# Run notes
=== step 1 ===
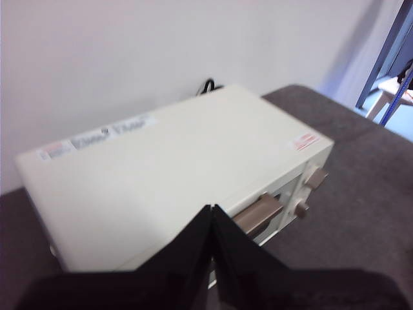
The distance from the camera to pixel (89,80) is 541 millimetres.
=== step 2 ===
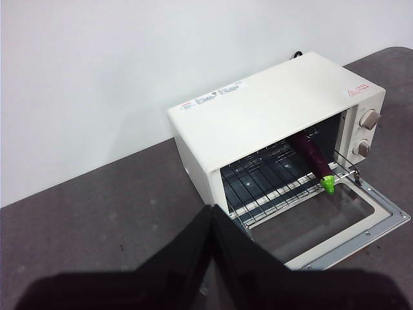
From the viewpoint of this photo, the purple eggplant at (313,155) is 559 millimetres away.
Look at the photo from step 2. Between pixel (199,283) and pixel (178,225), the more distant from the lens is pixel (178,225).
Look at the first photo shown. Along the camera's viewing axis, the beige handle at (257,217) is 324 millimetres out.
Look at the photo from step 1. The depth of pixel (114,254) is 260 millimetres.
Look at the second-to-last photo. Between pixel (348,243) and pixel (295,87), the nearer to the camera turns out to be pixel (348,243).
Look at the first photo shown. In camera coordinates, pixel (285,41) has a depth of 868 millimetres.
